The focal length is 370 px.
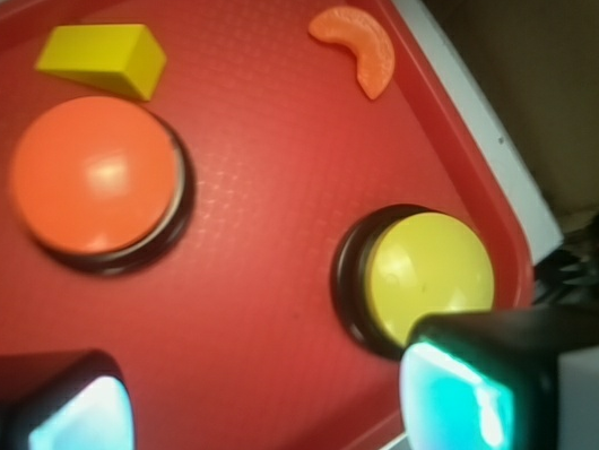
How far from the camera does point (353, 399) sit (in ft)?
0.640

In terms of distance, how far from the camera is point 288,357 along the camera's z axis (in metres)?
0.191

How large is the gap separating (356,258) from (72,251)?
0.429ft

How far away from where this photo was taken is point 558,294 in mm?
230

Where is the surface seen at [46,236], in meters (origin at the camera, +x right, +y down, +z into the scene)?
(-0.108, 0.005, 0.149)

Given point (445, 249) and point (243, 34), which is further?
point (243, 34)

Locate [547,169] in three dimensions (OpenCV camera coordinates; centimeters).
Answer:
(16.4, -3.7, 24.9)

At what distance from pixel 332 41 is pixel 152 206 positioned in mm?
140

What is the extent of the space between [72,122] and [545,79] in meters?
0.260

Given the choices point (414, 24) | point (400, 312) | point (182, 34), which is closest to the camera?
point (400, 312)

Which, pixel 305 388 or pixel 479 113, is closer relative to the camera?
pixel 305 388

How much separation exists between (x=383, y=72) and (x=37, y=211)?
187mm

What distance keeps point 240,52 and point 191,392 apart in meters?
0.185

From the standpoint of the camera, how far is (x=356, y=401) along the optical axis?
0.641ft

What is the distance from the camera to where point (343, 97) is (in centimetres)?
22.1

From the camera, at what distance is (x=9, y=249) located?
0.167 m

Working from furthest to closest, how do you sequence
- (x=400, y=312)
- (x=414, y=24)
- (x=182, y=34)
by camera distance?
(x=414, y=24)
(x=182, y=34)
(x=400, y=312)

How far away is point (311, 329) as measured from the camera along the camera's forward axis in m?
0.196

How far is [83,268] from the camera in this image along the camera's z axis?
168mm

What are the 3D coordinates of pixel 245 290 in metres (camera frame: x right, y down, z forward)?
(-0.028, 0.034, 0.191)

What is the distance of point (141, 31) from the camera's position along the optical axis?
0.176 m

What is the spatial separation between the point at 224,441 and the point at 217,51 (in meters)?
0.208
